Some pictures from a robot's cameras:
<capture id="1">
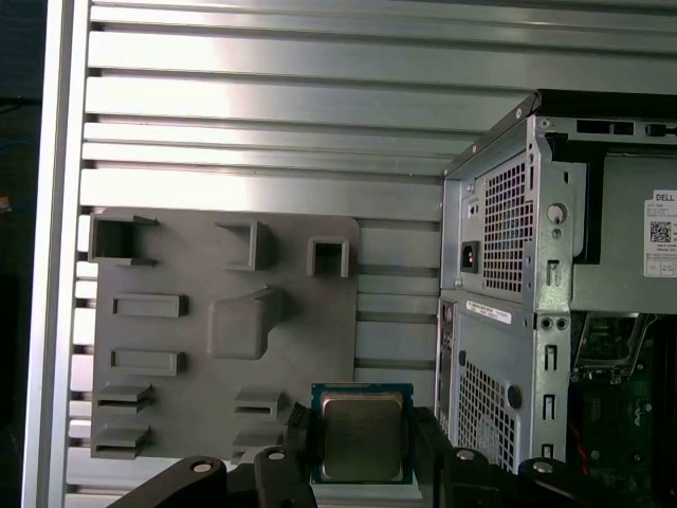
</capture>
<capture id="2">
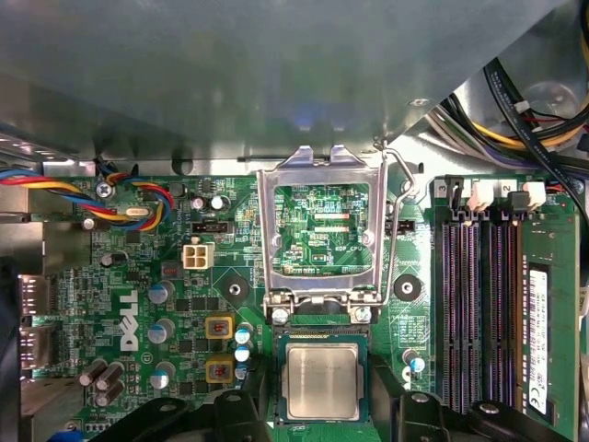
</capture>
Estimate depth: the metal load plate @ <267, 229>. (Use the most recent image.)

13.9 centimeters

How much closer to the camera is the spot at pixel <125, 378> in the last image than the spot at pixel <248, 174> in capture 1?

19.9 centimeters

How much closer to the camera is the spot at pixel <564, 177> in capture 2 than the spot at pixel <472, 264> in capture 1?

16.0 centimeters

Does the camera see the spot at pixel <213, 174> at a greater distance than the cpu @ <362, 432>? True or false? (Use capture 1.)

true

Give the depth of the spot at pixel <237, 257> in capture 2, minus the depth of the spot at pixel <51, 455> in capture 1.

-19.3 centimeters

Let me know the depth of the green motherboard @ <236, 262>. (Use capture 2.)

15.9 centimeters

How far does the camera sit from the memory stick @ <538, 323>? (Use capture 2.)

13.9 centimeters

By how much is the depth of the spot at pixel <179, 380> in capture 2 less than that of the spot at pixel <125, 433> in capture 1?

17.8 centimeters

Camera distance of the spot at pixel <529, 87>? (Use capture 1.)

36.0 centimeters

